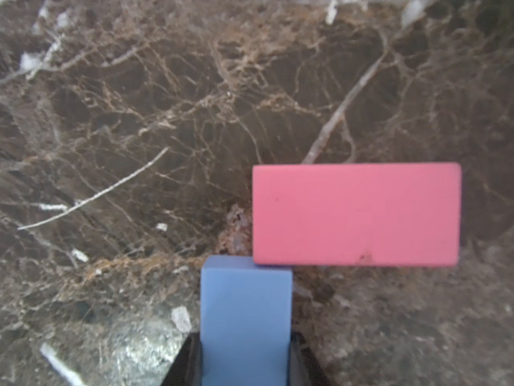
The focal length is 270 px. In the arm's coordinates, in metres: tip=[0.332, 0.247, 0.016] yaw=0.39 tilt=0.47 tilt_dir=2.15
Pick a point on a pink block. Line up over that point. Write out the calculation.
Pink block: pixel (334, 214)
Spot straight below the gripper: (244, 348)
Offset right in the image ≈ 0.028 m
Offset up in the image ≈ 0.046 m
Image right, in the arm's axes = (cos(yaw), sin(yaw)) = (cos(0.39), sin(0.39)) = (0.925, 0.380)
Image up, in the arm's axes = (-sin(yaw), cos(yaw)) = (-0.380, 0.925)
Move = offset right × image right + offset up × image up = 0.028 × (0.925, 0.380) + 0.046 × (-0.380, 0.925) = (0.008, 0.053) m
Target = tip + move = (0.332, 0.247) + (0.008, 0.053) = (0.340, 0.300) m
Length of the move = √(0.008² + 0.053²) = 0.054 m
Lined up already (within 0.02 m)? 0.054 ≥ 0.02, so no
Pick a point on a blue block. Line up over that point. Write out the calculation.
Blue block: pixel (244, 290)
Spot straight below the gripper: (244, 348)
Offset right in the image ≈ 0.001 m
Offset up in the image ≈ 0.023 m
Image right, in the arm's axes = (cos(yaw), sin(yaw)) = (cos(0.39), sin(0.39)) = (0.925, 0.380)
Image up, in the arm's axes = (-sin(yaw), cos(yaw)) = (-0.380, 0.925)
Move = offset right × image right + offset up × image up = 0.001 × (0.925, 0.380) + 0.023 × (-0.380, 0.925) = (-0.008, 0.022) m
Target = tip + move = (0.332, 0.247) + (-0.008, 0.022) = (0.324, 0.269) m
Length of the move = √((-0.008)² + 0.022²) = 0.023 m
Lined up already (within 0.02 m)? 0.023 ≥ 0.02, so no
